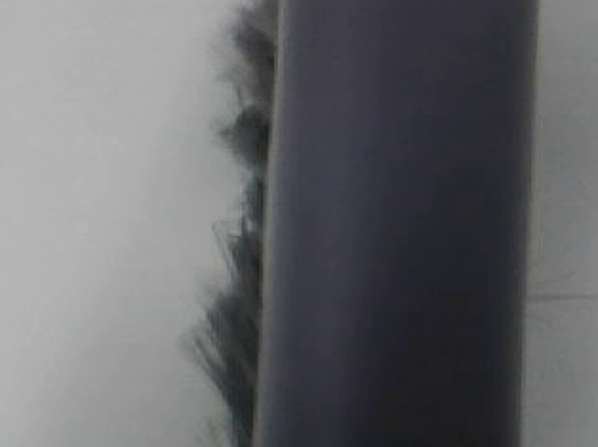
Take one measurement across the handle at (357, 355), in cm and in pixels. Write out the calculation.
Real size ≈ 3.0 cm
Edge pixels: (262, 352), (521, 362)
Size in the image = √((521 - 262)² + (362 - 352)²) = 259 px
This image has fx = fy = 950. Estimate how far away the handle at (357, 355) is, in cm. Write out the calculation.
Distance from the camera = focal length × real size / size in the image = 950 × 3.0 / 259 = 11.0 cm
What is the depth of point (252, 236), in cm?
18.3
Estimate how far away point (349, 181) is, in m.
0.107
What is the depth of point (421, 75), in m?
0.108
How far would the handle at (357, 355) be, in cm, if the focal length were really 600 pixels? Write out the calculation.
Distance from the camera = focal length × real size / size in the image = 600 × 3.0 / 259 = 6.9 cm
